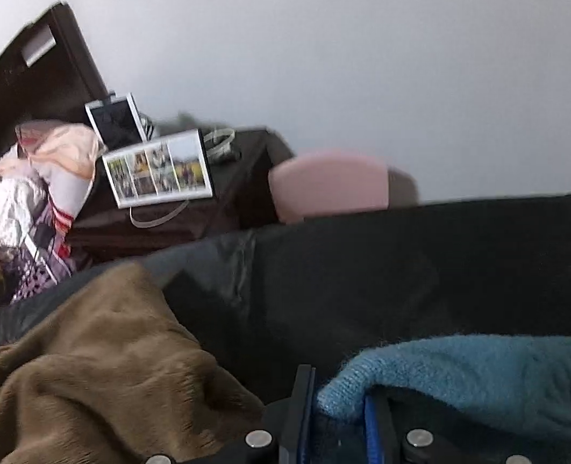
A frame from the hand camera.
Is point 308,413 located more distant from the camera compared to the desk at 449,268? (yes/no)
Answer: No
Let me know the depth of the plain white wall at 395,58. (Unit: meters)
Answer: 0.640 m from the camera.
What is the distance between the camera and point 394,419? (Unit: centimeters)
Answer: Estimated at 7.7 cm.
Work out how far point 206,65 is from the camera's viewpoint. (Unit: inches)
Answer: 31.0 in, roughly.
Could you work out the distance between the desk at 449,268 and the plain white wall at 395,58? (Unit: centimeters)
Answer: That's roughly 60.8 cm.
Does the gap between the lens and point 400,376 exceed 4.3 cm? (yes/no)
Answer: Yes
